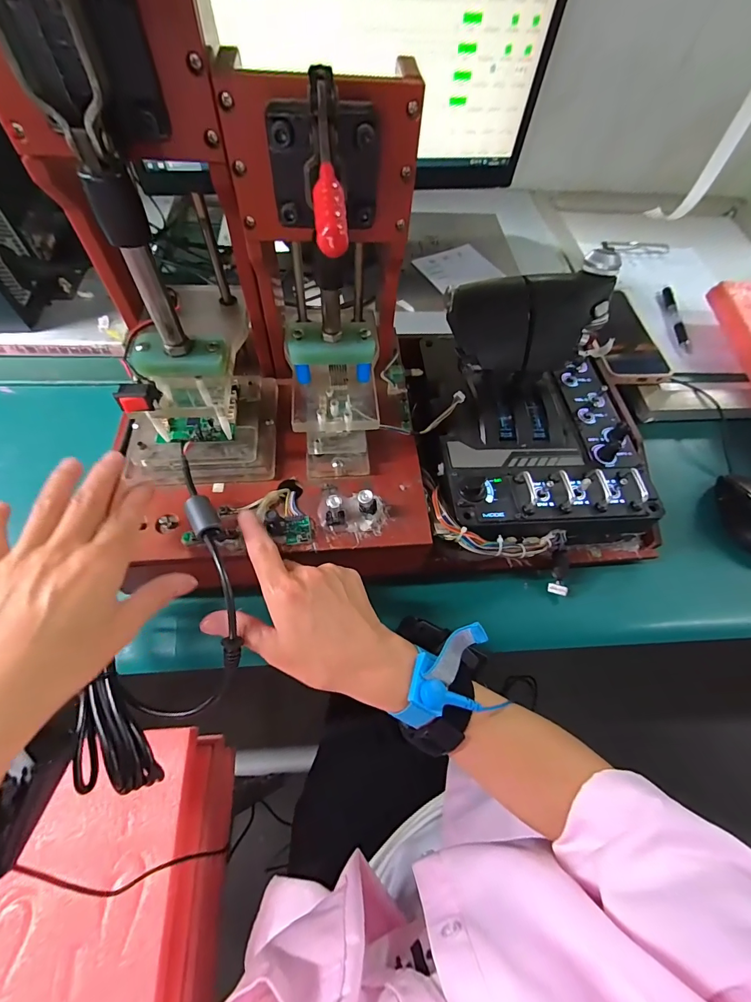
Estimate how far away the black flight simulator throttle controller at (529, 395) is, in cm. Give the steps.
Edges: (561, 273), (561, 581)
Real size across the line of sight ≈ 28.1 cm
Size in pixels = 581 - 273 = 308 px
Focal length ≈ 400 px
Distance from the camera = focal length × real size / size in pixels = 400 × 28.1 / 308 = 36.5 cm
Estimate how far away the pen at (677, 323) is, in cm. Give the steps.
Edges: (664, 287), (687, 352)
Real size across the line of sight ≈ 9.8 cm
Size in pixels = √((687 - 664)² + (352 - 287)²) = 69 px
Distance from the camera = focal length × real size / size in pixels = 400 × 9.8 / 69 = 56.8 cm
